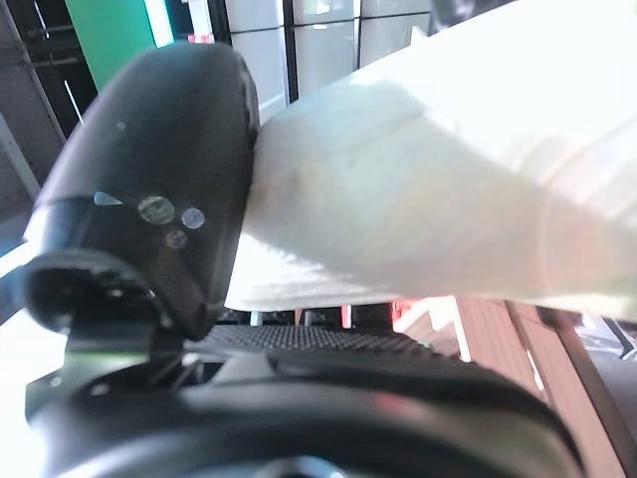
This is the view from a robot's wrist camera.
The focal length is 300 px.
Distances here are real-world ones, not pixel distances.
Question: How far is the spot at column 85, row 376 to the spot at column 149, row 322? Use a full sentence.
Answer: In the real scene, the spot at column 85, row 376 and the spot at column 149, row 322 are separated by 0.5 inches, point to point.

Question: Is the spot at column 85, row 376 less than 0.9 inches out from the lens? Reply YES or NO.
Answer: NO

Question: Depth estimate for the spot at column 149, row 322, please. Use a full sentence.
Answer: In camera coordinates, the spot at column 149, row 322 has a depth of 2.1 inches.

